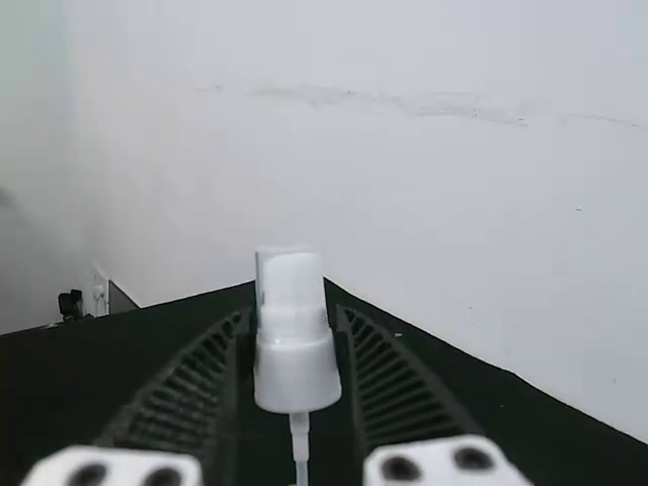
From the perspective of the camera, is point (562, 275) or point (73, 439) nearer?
point (73, 439)

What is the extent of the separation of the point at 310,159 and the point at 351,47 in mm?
148

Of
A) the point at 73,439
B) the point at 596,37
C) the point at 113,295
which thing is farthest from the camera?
the point at 113,295

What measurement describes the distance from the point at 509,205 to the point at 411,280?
0.14 metres

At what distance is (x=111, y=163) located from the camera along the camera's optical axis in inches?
45.27

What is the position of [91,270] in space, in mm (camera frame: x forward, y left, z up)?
(1349, 661, -100)

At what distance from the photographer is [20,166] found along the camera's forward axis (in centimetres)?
141.3

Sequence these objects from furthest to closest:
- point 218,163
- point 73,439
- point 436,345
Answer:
point 218,163 → point 436,345 → point 73,439

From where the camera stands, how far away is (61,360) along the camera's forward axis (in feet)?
1.25

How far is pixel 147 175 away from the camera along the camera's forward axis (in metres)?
1.01

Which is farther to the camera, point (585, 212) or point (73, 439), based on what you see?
point (585, 212)

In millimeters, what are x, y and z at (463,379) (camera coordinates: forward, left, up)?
(389, -122, -120)

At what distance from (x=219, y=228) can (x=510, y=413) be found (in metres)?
0.57

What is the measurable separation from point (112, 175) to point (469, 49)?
0.97m

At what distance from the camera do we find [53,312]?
161.1cm

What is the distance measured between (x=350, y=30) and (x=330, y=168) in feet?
0.54

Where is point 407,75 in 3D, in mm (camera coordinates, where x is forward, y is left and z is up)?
(496, -96, 173)

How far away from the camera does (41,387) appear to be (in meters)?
0.35

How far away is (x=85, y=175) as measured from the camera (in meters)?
1.31

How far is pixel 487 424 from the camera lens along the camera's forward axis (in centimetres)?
33.7

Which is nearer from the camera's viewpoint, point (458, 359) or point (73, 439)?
point (73, 439)

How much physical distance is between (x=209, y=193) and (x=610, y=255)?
0.63m

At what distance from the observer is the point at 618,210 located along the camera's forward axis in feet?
1.19
